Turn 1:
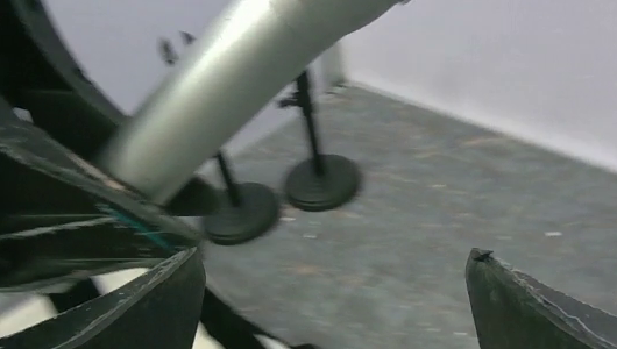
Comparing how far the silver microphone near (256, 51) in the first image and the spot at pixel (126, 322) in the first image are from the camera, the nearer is the spot at pixel (126, 322) in the first image.
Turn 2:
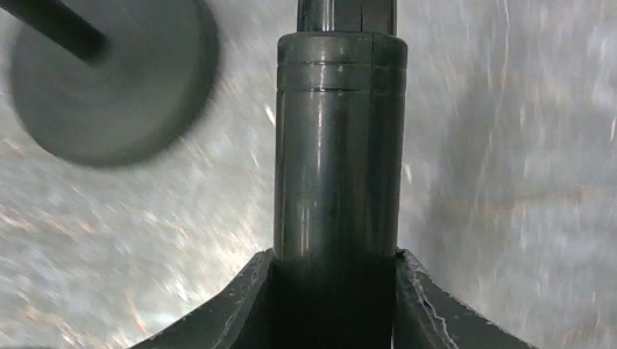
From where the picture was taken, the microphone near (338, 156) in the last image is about 11.7 cm away.
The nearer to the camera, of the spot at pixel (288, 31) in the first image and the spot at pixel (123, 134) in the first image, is the spot at pixel (288, 31) in the first image.
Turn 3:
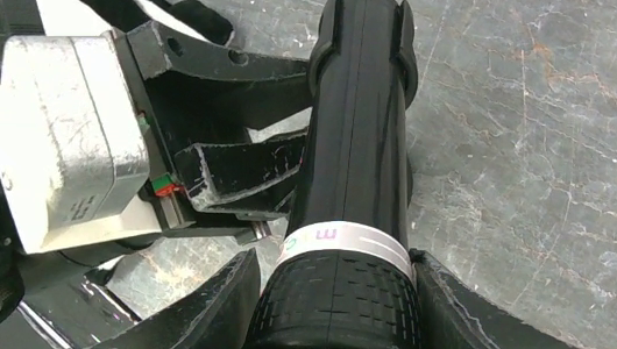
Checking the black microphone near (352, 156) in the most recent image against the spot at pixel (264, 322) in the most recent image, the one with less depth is the spot at pixel (264, 322) in the most recent image.
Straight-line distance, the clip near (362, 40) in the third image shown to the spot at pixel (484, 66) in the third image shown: 26.9 cm.
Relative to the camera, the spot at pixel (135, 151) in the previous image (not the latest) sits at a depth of 24.9 cm.
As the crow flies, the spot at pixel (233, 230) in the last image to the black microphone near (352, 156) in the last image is 10.7 cm.
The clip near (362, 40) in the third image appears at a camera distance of 18.4 cm.
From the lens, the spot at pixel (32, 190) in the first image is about 18.6 cm away.
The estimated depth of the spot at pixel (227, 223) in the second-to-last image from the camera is 24.4 cm.
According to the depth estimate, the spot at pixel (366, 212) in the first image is 64.4 cm from the camera.
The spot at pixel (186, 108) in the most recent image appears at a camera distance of 20.3 cm.
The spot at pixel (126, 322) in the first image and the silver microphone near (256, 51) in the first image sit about 10.1 cm from each other.
